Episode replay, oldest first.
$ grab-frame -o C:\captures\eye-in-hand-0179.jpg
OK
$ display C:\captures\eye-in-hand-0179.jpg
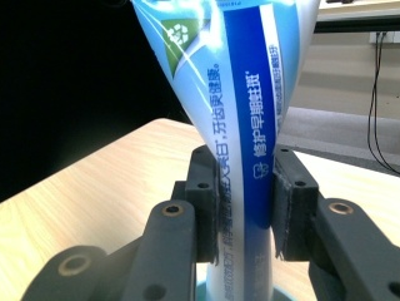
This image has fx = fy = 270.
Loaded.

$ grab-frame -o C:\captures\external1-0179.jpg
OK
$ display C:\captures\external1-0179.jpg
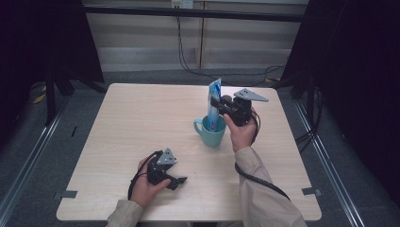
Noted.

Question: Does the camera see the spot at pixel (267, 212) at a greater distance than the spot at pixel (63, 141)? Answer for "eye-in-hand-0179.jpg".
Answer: no

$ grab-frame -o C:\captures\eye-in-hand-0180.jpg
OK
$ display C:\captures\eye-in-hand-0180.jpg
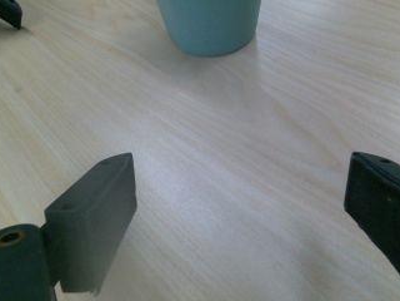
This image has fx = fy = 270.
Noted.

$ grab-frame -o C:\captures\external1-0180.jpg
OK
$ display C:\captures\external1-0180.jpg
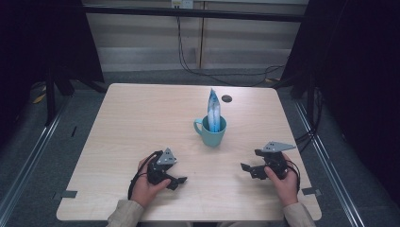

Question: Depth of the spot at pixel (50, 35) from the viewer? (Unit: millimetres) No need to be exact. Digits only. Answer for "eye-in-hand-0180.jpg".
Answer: 241

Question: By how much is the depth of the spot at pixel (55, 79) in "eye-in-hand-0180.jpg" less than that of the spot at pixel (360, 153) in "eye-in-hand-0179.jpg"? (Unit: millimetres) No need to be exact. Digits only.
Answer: 1138

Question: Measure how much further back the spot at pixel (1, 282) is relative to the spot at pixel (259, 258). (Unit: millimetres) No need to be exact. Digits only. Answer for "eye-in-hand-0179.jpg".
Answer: 228

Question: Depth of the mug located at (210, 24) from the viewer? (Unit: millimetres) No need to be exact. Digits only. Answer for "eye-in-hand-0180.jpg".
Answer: 177

